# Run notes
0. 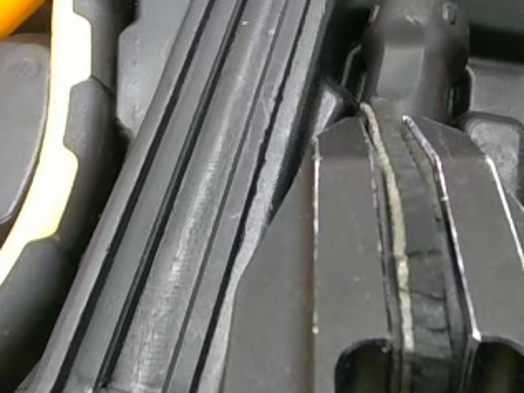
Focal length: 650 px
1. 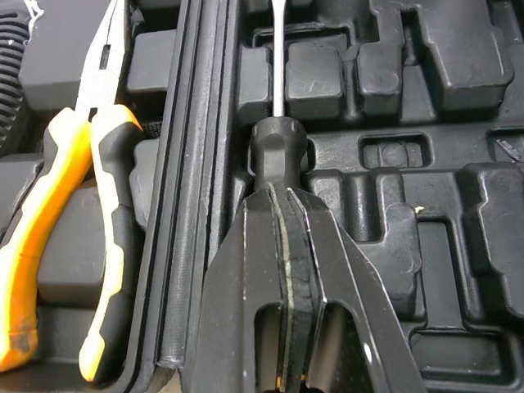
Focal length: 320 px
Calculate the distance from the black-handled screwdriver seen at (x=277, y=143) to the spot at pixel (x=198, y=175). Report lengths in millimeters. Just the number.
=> 29
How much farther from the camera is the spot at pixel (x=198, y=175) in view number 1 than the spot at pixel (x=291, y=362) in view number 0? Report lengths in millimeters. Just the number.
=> 52
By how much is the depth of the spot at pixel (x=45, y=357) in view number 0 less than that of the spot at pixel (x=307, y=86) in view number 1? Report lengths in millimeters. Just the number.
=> 29
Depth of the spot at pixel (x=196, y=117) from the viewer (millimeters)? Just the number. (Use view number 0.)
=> 108
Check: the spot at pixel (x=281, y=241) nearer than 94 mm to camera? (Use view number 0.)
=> Yes.
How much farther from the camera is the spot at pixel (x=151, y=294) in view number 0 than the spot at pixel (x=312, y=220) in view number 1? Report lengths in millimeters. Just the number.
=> 22
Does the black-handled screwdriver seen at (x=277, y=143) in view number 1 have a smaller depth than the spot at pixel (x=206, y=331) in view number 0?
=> No.
